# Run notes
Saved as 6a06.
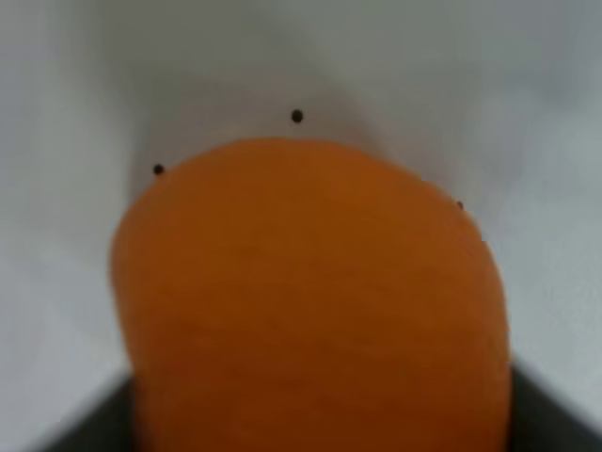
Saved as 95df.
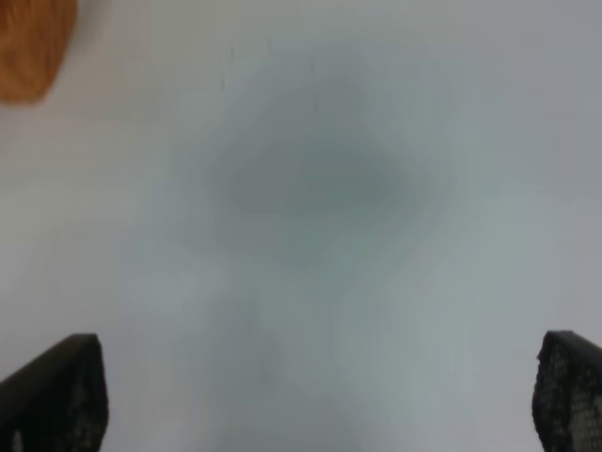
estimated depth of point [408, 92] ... 45.9 cm
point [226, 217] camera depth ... 40.8 cm
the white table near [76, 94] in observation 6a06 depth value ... 11.9 cm
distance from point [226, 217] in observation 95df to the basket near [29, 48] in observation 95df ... 17.7 cm
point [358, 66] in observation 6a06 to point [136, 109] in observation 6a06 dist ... 4.7 cm
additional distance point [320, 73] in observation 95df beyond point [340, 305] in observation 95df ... 8.6 cm
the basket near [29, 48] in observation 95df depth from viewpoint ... 39.8 cm
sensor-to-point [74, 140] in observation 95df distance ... 43.2 cm
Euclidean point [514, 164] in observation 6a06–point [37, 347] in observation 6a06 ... 12.3 cm
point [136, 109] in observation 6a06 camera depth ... 12.0 cm
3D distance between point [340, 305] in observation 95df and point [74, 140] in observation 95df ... 23.3 cm
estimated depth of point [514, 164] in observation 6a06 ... 12.5 cm
